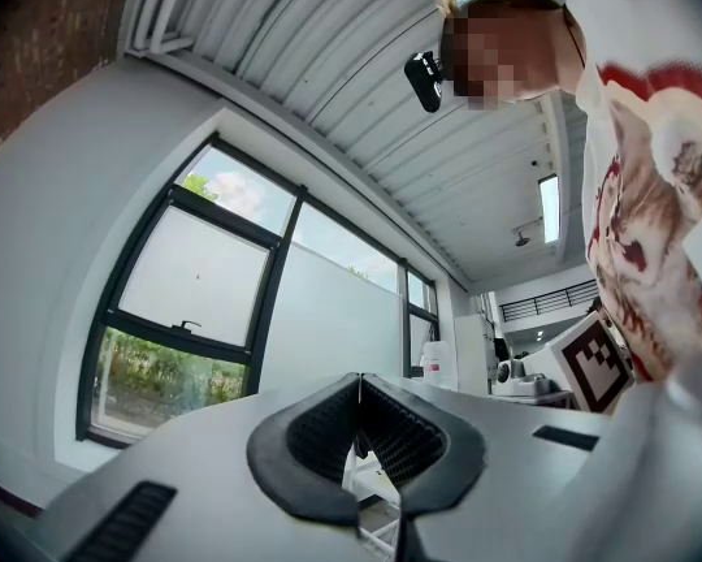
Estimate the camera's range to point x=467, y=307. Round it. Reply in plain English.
Point x=467, y=307 is at a depth of 380 cm.

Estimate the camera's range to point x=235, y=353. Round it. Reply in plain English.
Point x=235, y=353 is at a depth of 109 cm.

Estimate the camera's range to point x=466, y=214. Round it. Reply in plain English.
Point x=466, y=214 is at a depth of 236 cm.

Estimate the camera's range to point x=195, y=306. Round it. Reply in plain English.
Point x=195, y=306 is at a depth of 103 cm.

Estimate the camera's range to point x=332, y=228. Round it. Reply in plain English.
Point x=332, y=228 is at a depth of 213 cm.

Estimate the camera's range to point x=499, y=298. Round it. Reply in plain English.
Point x=499, y=298 is at a depth of 644 cm.

